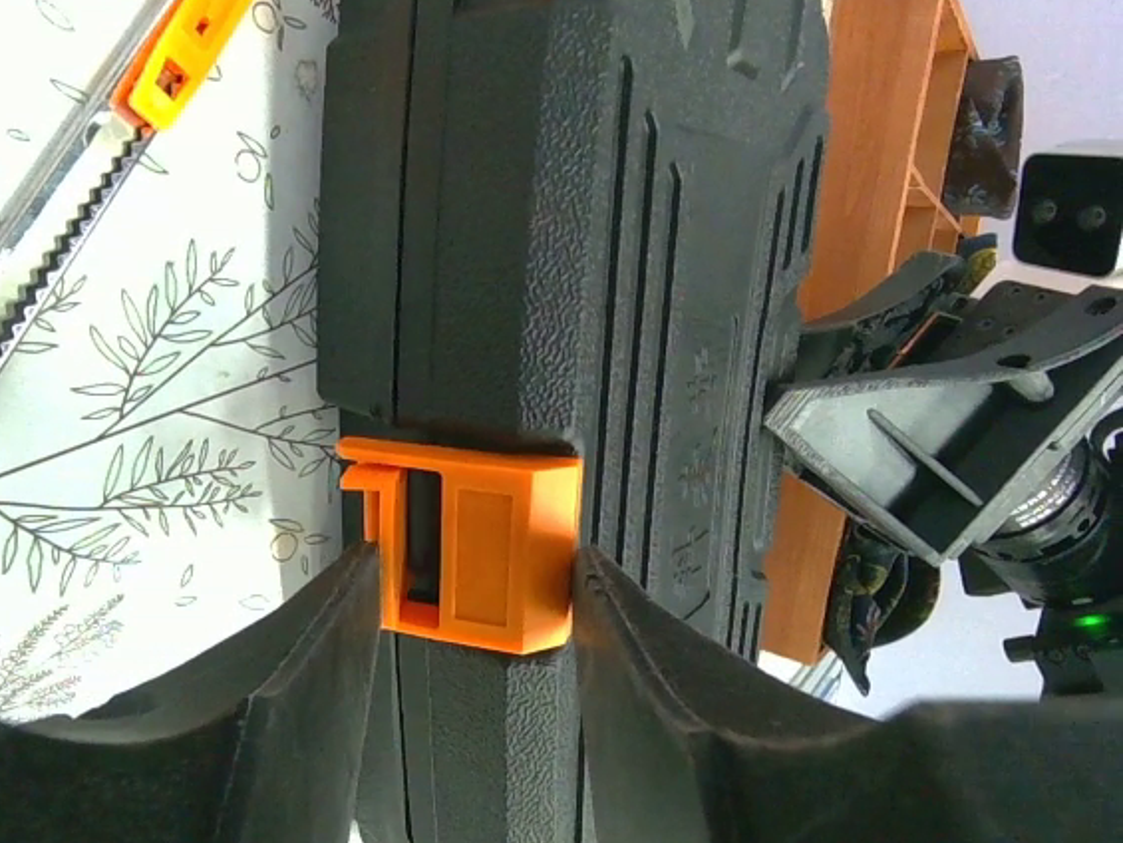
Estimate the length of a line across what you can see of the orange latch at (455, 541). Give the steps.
Physical span ≈ 3.6 cm
Opposite edges: (446, 641), (464, 451)
Span in pixels = √((464 - 446)² + (641 - 451)²) = 191 px
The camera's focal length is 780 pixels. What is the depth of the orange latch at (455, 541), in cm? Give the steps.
Depth = focal length × physical span / span in pixels = 780 × 3.6 / 191 = 14.7 cm
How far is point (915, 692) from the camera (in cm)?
69.7
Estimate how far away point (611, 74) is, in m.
0.129
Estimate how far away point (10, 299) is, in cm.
12.4
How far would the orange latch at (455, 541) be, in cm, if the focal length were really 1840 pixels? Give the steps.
Depth = focal length × physical span / span in pixels = 1840 × 3.6 / 191 = 34.7 cm
